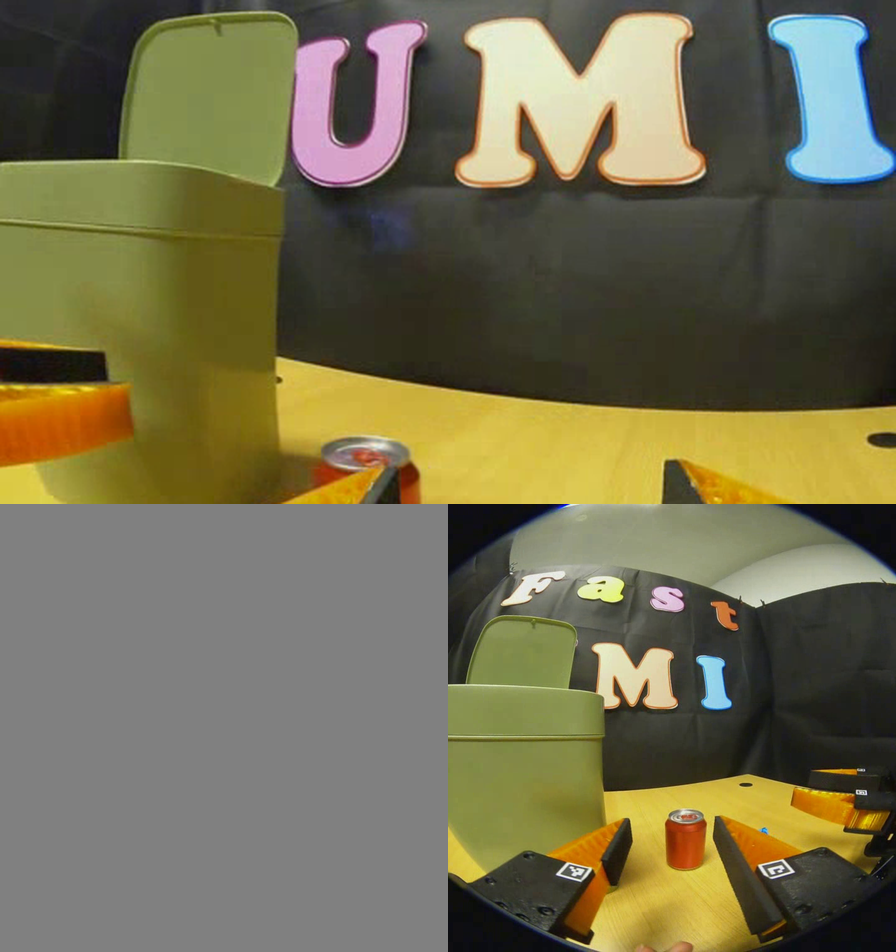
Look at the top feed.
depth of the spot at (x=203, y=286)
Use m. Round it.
0.33 metres
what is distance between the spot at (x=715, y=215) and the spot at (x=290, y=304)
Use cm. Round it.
78 centimetres
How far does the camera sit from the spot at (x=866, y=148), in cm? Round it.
57 centimetres
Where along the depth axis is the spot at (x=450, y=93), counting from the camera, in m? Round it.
0.85 metres
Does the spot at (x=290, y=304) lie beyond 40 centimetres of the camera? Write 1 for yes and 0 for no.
1
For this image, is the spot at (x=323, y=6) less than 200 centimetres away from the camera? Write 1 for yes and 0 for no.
1
